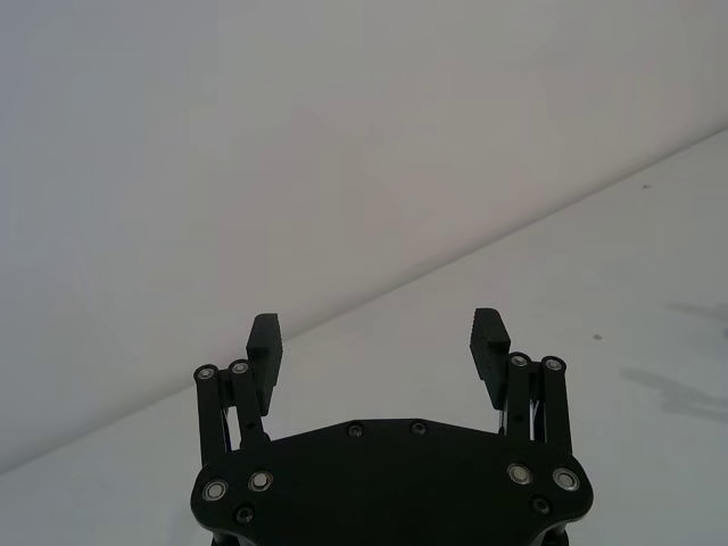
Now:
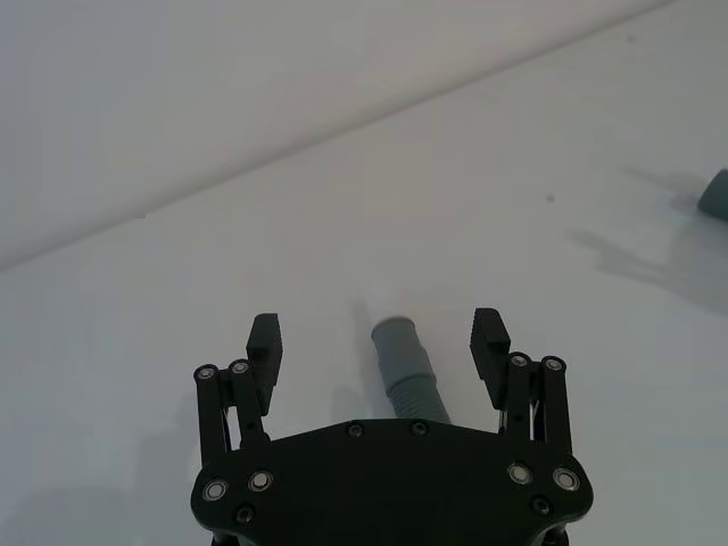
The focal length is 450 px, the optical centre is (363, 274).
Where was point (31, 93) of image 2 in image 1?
[123, 283]
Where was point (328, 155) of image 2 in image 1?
[374, 314]
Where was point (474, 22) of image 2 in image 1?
[495, 188]
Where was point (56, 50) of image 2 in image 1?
[147, 248]
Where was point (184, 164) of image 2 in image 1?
[244, 331]
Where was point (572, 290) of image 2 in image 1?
[639, 433]
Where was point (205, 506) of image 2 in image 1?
on the gripper
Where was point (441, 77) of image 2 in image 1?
[472, 236]
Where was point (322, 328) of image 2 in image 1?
hidden
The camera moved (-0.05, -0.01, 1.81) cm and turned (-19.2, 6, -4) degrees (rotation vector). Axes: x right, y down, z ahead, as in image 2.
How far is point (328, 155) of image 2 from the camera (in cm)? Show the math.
Match in image 1: (374, 314)
Lens distortion: small
Corrected for the turn = (374, 314) rotated by (19.2, -6, 4) degrees = (329, 160)
Parallax in y = 160 − 155 = 5 px, too small to triangulate
Estimated depth ≈ 39.4 cm
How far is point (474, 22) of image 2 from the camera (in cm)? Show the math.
Match in image 1: (495, 188)
Lens distortion: small
Corrected for the turn = (495, 188) rotated by (19.2, -6, 4) degrees = (470, 29)
Parallax in y = 29 − 22 = 7 px, too small to triangulate
Estimated depth ≈ 46.5 cm
